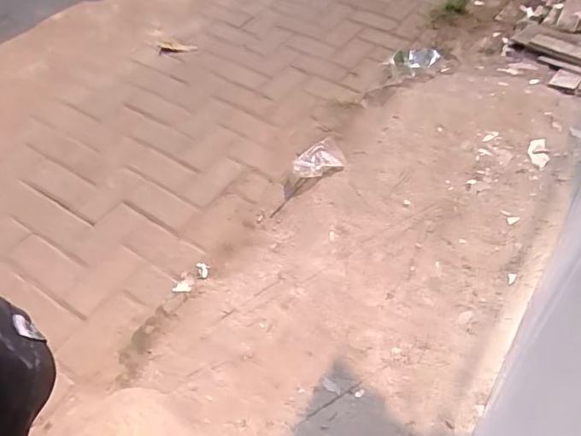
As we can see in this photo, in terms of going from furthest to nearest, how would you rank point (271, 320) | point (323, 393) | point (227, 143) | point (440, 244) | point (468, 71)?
1. point (468, 71)
2. point (227, 143)
3. point (440, 244)
4. point (271, 320)
5. point (323, 393)

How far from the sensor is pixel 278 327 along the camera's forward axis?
109.6cm

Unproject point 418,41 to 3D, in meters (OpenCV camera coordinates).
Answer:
(0.491, -0.678, 1.894)

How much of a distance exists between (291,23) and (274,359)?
150.2cm

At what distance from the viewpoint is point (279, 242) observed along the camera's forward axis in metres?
1.288

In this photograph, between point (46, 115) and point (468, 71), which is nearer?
point (46, 115)

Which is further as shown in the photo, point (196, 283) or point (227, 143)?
point (227, 143)

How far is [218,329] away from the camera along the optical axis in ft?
3.662

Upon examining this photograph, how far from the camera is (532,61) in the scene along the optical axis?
71.52 inches

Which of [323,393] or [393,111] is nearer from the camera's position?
[323,393]

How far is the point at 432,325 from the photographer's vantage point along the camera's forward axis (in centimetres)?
109.1

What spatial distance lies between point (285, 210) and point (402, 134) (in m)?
0.491

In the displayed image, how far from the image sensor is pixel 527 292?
112.2 cm

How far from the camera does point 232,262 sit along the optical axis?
4.148 feet

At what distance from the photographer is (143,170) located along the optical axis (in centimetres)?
147.4

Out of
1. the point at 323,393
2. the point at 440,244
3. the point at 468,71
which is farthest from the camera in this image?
the point at 468,71

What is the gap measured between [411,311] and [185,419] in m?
0.533

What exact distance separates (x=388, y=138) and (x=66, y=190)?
0.978 metres

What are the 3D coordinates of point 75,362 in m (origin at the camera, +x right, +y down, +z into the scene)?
(-0.471, 0.316, 1.081)

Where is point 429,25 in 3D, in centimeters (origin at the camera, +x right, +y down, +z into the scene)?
(55.7, -77.3, 197.7)

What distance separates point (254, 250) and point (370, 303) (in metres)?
0.335

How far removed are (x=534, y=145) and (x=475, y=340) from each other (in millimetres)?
714

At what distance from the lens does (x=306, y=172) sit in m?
1.432
